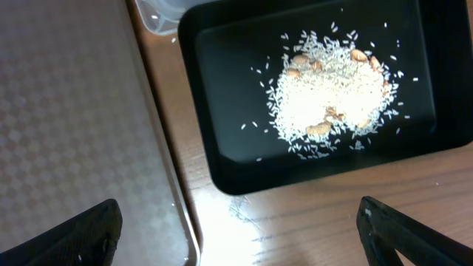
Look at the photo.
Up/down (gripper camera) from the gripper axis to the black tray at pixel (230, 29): up
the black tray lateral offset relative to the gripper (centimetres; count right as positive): -0.5
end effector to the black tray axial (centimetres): 21.2
